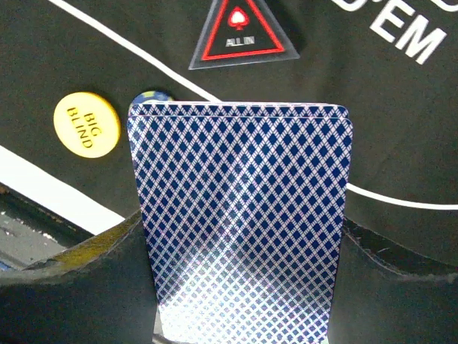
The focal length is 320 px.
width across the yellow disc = 5.3 cm
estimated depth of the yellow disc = 24.3 cm
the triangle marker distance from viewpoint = 20.1 cm
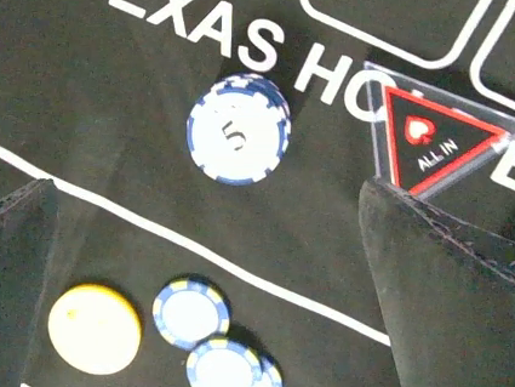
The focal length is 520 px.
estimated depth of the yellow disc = 27.7 cm
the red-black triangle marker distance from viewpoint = 21.8 cm
